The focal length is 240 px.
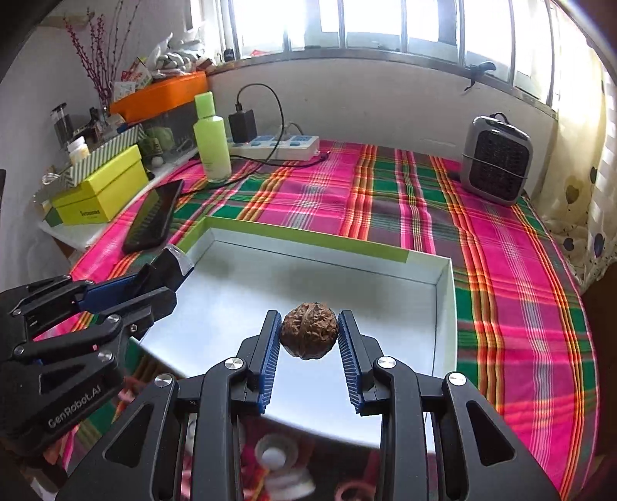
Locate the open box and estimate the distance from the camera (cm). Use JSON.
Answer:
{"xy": [444, 308], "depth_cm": 15.9}

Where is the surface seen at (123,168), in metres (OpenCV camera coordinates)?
(-0.360, -0.177, 0.341)

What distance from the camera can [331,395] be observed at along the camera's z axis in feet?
0.462

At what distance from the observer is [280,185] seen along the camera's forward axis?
33.0 cm

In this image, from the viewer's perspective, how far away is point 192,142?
1.762 ft

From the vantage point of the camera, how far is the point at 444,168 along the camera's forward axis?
376 mm

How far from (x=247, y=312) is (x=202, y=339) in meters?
0.045

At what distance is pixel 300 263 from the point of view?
0.736ft

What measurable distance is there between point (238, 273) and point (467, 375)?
221 mm

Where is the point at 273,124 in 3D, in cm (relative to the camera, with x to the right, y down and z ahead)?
(-8.7, -35.6, 55.3)

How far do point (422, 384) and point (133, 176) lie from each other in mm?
546

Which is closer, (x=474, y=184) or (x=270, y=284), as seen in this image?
(x=270, y=284)

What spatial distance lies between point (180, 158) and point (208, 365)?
21.41 inches

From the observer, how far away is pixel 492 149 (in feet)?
0.799

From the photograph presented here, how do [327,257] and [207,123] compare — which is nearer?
[327,257]

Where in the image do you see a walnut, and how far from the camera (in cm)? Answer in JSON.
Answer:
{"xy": [309, 335], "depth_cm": 10.4}

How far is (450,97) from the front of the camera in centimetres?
37.0

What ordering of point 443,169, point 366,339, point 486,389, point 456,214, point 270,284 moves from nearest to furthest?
1. point 366,339
2. point 486,389
3. point 270,284
4. point 456,214
5. point 443,169

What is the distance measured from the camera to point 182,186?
0.349 meters
